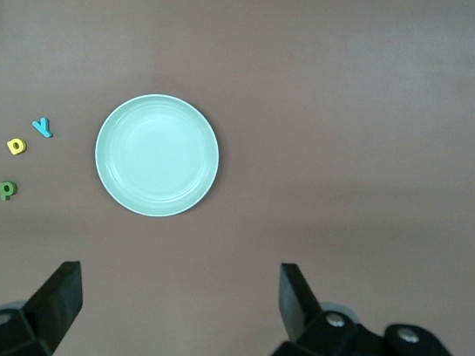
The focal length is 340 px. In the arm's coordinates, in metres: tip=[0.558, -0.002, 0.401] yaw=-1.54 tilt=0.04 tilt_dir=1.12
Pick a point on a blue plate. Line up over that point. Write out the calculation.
Blue plate: pixel (156, 144)
Where the gripper would land: (205, 160)
Error right in the image ≈ -0.081 m
Error up in the image ≈ 0.027 m
Image right, in the arm's axes = (cos(yaw), sin(yaw)) = (cos(-1.54), sin(-1.54)) = (0.031, -1.000)
Image up, in the arm's axes = (-sin(yaw), cos(yaw)) = (1.000, 0.031)
Move = error right × image right + error up × image up = -0.081 × (0.031, -1.000) + 0.027 × (1.000, 0.031) = (0.024, 0.082) m
Goal = tip + move = (0.558, -0.002) + (0.024, 0.082) = (0.582, 0.080) m
Length of the move = √(0.024² + 0.082²) = 0.085 m
Lined up already (within 0.02 m)? 0.085 ≥ 0.02, so no
